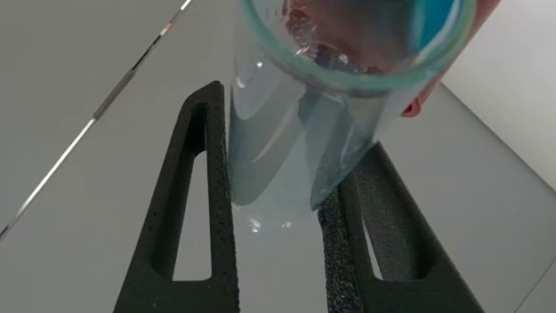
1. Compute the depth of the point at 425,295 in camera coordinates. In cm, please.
It's roughly 8.2 cm from the lens.
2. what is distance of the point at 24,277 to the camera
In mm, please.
Looks like 423 mm.
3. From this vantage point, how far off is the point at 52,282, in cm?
Approximately 43.0 cm.
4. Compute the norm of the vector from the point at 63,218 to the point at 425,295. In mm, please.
About 388 mm.
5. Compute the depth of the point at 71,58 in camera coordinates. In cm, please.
Roughly 40.0 cm.
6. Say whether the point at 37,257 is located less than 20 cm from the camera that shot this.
no
